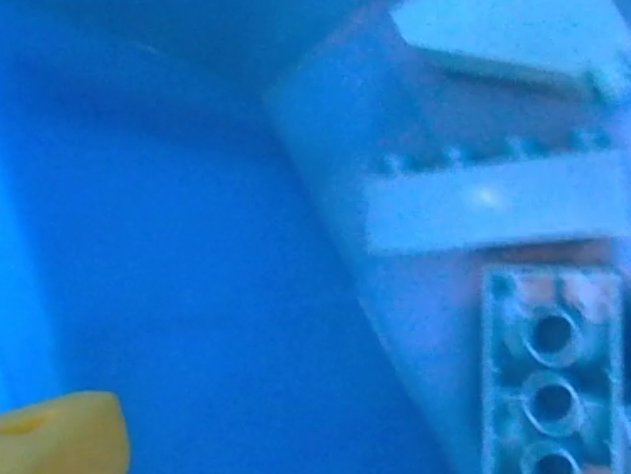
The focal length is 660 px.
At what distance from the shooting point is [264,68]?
200 mm

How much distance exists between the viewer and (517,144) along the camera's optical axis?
0.15 metres

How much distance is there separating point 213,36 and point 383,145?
58 millimetres

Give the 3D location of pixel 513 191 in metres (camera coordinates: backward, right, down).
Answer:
(-0.149, 0.046, -0.010)

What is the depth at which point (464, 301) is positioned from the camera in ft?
0.60

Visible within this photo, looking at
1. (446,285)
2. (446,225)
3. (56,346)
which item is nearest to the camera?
(56,346)

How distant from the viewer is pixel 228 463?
12.2 cm

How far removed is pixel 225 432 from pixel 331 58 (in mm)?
121

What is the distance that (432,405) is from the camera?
0.19 metres

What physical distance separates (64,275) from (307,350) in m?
0.06

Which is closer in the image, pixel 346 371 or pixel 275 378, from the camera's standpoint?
pixel 275 378

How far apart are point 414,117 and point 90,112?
0.299ft

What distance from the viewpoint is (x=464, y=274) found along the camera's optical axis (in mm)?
184

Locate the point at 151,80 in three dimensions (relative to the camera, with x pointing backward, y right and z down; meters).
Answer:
(-0.165, -0.040, -0.039)

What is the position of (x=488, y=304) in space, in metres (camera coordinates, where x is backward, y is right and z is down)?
(-0.157, 0.042, 0.016)

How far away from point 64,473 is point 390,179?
0.334 ft

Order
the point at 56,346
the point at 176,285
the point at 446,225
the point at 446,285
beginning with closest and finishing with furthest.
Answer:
the point at 56,346
the point at 176,285
the point at 446,225
the point at 446,285

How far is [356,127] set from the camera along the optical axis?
0.20 metres

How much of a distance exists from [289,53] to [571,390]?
0.12 m

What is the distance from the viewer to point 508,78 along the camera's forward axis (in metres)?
0.18

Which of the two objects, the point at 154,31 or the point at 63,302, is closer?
the point at 63,302

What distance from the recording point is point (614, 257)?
165 mm

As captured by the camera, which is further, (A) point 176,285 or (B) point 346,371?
(B) point 346,371
